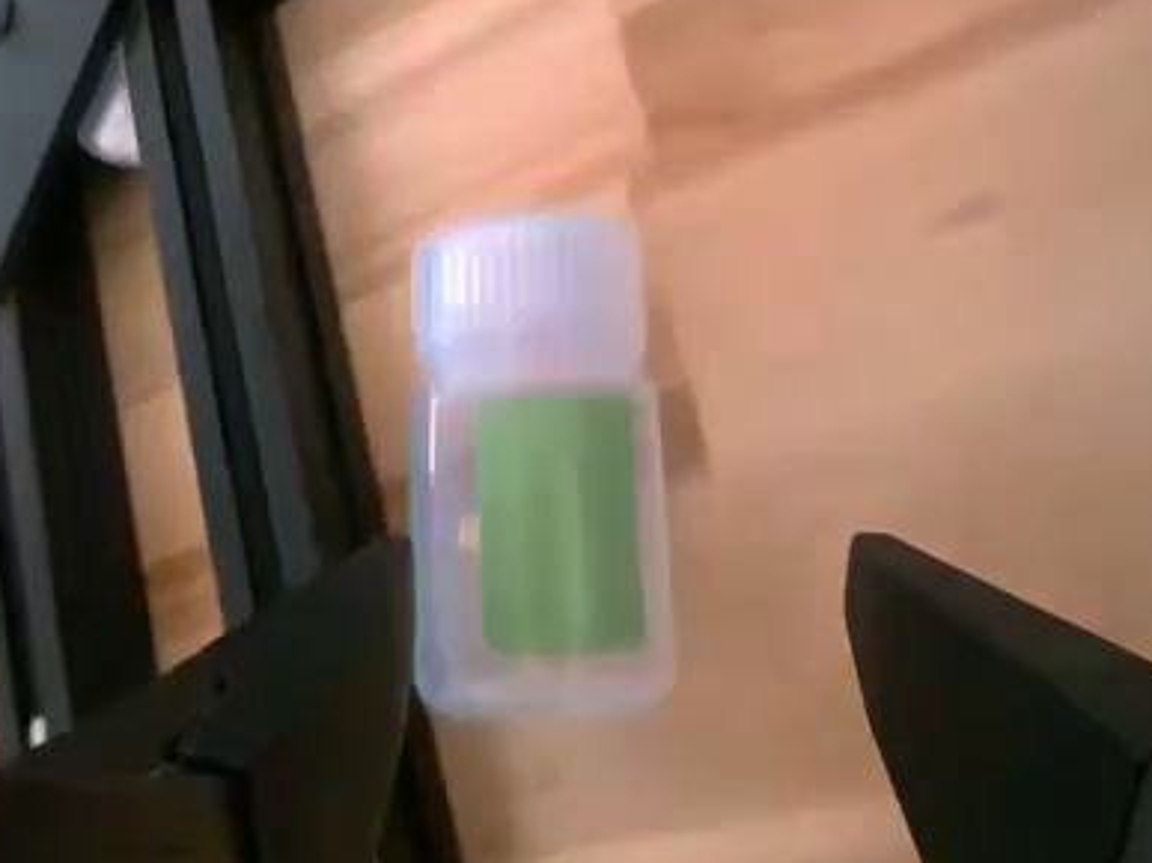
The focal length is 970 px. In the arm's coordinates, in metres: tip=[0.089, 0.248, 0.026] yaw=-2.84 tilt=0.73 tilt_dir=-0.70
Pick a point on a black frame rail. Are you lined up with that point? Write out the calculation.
Black frame rail: at (221, 412)
Spot straight below the gripper: (697, 599)
Offset right in the picture ≈ -0.070 m
Offset up in the picture ≈ 0.030 m
Picture right, in the arm's axes = (cos(yaw), sin(yaw)) = (cos(-2.84), sin(-2.84)) = (-0.955, -0.297)
Picture up, in the arm's axes = (-sin(yaw), cos(yaw)) = (0.297, -0.955)
Move = offset right · picture right + offset up · picture up = -0.070 · (-0.955, -0.297) + 0.030 · (0.297, -0.955) = (0.076, -0.008) m
Target = tip + move = (0.089, 0.248) + (0.076, -0.008) = (0.165, 0.240) m
Distance to move = √(0.076² + (-0.008)²) = 0.076 m
Lined up (within 0.02 m)? 0.076 ≥ 0.02, so no
